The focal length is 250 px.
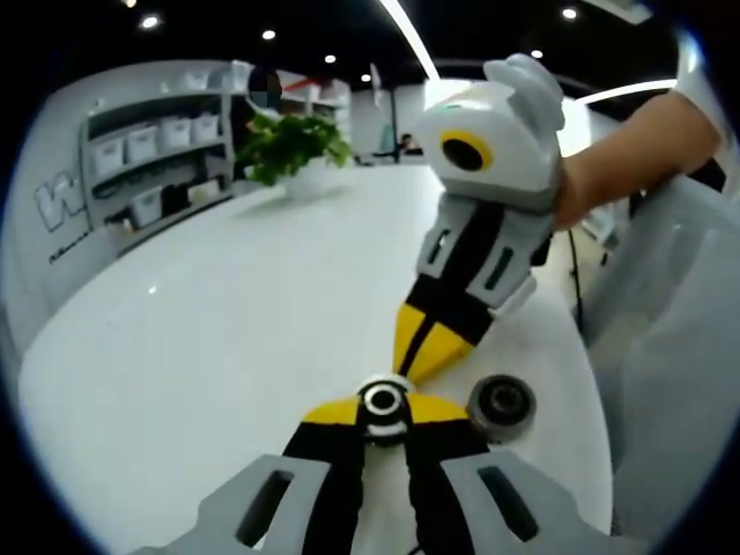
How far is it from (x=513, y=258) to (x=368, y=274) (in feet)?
0.591

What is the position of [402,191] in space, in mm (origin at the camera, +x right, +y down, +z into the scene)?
(76, -278, 698)

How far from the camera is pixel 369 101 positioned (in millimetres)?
4011

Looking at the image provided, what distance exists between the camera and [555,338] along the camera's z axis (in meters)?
0.167

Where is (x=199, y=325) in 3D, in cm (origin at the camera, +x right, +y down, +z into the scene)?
(-19.1, 4.5, 21.1)

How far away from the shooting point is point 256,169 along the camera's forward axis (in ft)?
2.046

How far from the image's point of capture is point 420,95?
386.0 cm

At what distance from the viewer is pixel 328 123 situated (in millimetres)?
607

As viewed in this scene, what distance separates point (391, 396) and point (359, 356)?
0.057m

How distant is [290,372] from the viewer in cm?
16.3

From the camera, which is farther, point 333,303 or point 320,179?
point 320,179

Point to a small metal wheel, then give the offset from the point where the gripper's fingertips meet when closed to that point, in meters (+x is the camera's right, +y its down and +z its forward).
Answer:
(382, 400), offset (-0.001, 0.004, 0.005)

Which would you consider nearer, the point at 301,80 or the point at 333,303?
the point at 333,303

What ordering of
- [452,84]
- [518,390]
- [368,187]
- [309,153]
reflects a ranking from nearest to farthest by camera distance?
[518,390] < [309,153] < [368,187] < [452,84]

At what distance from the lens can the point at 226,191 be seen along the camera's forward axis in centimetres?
196.2

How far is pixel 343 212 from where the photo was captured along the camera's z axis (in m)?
0.527

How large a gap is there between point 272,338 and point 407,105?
17.644 feet

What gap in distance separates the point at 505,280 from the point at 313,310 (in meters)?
0.170

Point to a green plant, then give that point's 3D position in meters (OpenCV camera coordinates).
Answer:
(290,143), at (-0.238, -0.385, 0.567)
